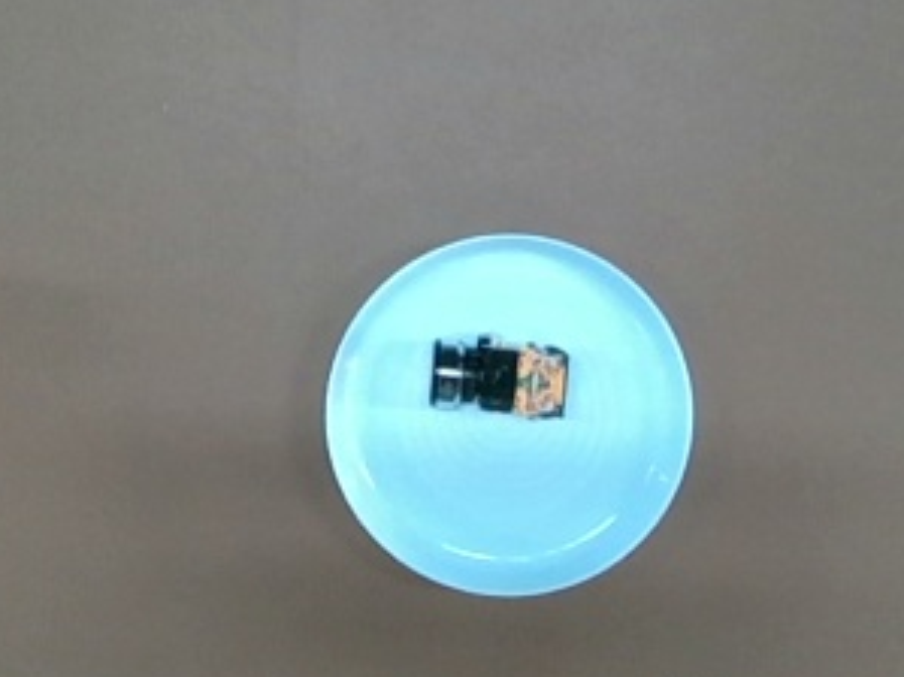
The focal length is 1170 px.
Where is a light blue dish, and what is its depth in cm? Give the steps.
Location: (491, 503)
Edges: (328, 415), (690, 415)
Apparent size = 690 − 328 = 362 px
Physical size ≈ 18.5 cm
Distance = focal length × physical size / apparent size = 1170 × 18.5 / 362 = 59.8 cm
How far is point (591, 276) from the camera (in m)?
0.595
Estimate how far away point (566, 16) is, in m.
0.596
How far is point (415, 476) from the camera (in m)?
0.609
